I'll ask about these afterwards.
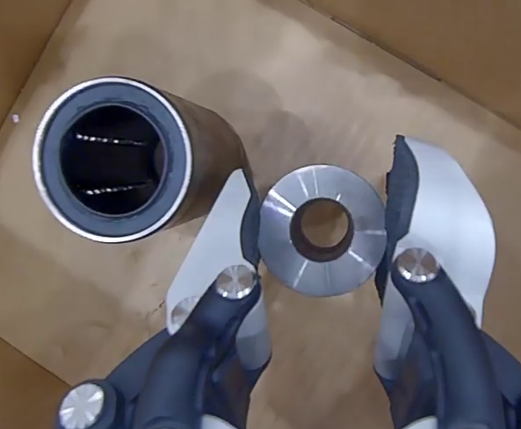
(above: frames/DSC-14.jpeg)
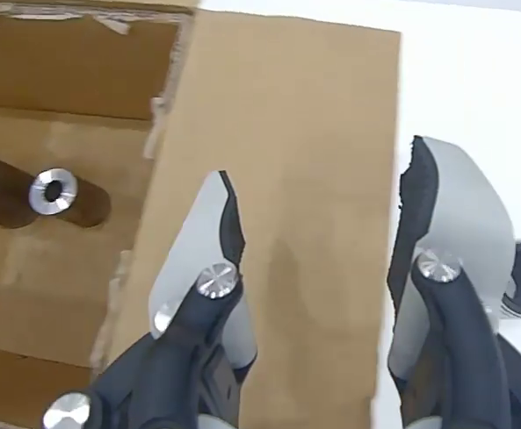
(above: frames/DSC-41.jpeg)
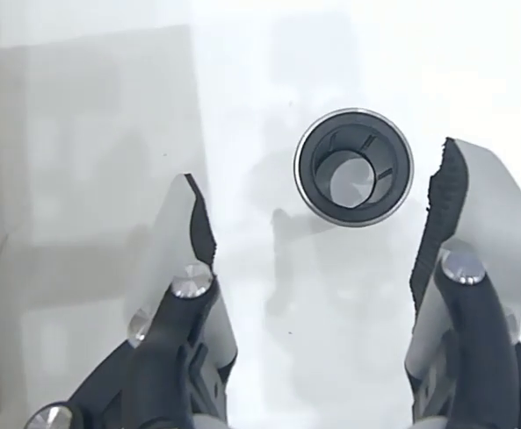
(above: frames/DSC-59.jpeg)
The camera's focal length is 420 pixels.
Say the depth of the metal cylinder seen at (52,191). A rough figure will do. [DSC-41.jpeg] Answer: 361 millimeters
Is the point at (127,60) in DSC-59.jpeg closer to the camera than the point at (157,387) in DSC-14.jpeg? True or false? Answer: false
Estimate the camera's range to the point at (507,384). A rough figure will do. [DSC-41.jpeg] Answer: 65 millimeters
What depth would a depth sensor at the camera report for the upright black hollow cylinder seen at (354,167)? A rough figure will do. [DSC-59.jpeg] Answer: 234 millimeters
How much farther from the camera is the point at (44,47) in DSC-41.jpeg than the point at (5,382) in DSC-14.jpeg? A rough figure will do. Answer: 99 millimeters
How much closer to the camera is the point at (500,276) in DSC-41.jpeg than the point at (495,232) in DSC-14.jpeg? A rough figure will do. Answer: 96 millimeters
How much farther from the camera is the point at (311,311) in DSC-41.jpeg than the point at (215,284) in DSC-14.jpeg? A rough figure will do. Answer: 94 millimeters
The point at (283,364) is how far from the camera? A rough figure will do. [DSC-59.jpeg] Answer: 247 millimeters
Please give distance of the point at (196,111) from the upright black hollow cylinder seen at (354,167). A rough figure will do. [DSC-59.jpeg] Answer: 99 millimeters
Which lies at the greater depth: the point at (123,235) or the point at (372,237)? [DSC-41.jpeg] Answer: the point at (123,235)
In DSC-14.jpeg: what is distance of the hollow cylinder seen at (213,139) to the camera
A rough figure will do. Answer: 152 millimeters
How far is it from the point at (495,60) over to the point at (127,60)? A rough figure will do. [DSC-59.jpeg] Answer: 223 millimeters
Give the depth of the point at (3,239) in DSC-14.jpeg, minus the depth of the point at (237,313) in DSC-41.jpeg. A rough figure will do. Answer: 136 millimeters
